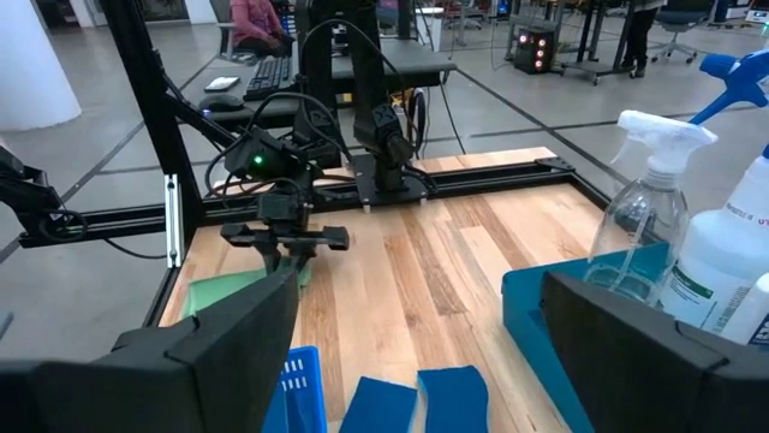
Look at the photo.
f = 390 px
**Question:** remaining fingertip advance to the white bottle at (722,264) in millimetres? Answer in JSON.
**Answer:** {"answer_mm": 232}

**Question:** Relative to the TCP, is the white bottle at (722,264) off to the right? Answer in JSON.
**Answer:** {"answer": true}

